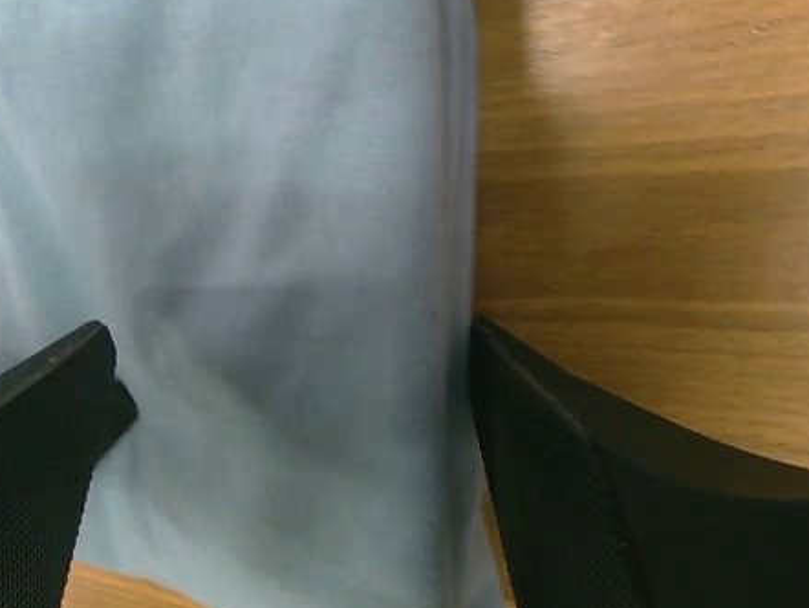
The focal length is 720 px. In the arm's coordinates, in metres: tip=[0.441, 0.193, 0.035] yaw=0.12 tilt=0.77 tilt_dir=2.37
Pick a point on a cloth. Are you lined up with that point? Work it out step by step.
Cloth: at (116, 63)
Where the gripper would land, going straight down: (292, 331)
Gap right in the image: about -0.042 m
Gap up in the image: about 0.054 m
Image right, in the arm's axes = (cos(yaw), sin(yaw)) = (cos(0.12), sin(0.12)) = (0.993, 0.120)
Image up, in the arm's axes = (-sin(yaw), cos(yaw)) = (-0.120, 0.993)
Move = gap right * image right + gap up * image up = -0.042 * (0.993, 0.120) + 0.054 * (-0.120, 0.993) = (-0.048, 0.049) m
Goal = tip + move = (0.441, 0.193) + (-0.048, 0.049) = (0.393, 0.242) m
Length of the move = sqrt((-0.048)^2 + 0.049^2) = 0.069 m
Lined up (within 0.02 m)? 0.069 >= 0.02, so no
